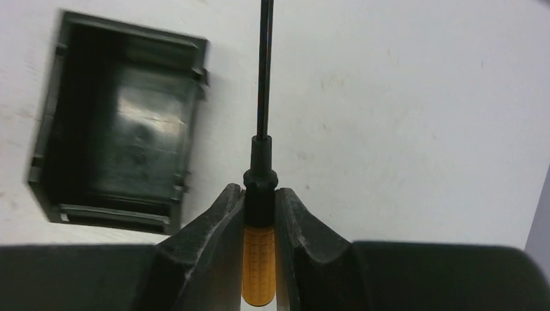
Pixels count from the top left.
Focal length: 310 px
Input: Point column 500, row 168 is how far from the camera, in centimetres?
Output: Close to 40.7 centimetres.
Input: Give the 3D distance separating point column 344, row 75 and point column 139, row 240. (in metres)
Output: Roughly 0.295 metres.
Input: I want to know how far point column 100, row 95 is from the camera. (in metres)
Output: Somewhere near 0.306 metres.
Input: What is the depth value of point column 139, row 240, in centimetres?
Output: Around 31.3 centimetres.
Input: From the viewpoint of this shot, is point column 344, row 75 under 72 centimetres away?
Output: yes
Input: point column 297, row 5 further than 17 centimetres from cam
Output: yes
